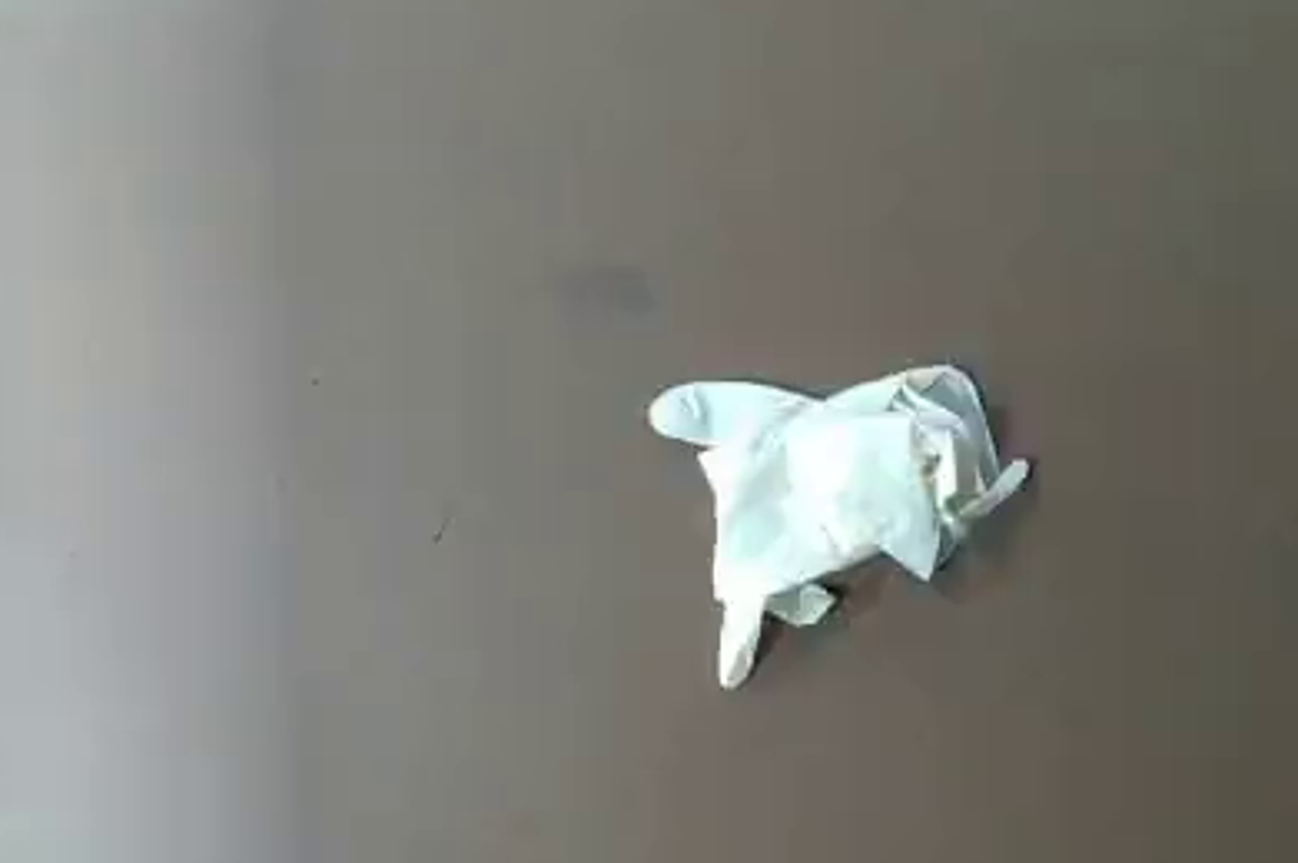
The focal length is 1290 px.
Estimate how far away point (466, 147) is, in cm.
66.1
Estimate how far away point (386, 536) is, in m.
0.668
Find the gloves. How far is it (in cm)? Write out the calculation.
Pixel: (831, 492)
Opposite edges: (714, 534), (999, 458)
Size in the image = √((999 − 714)² + (534 − 458)²) = 295 px
True size ≈ 15.1 cm
Depth = focal length × true size ÷ size in the image = 1290 × 15.1 ÷ 295 = 66.0 cm
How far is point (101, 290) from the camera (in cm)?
66.6
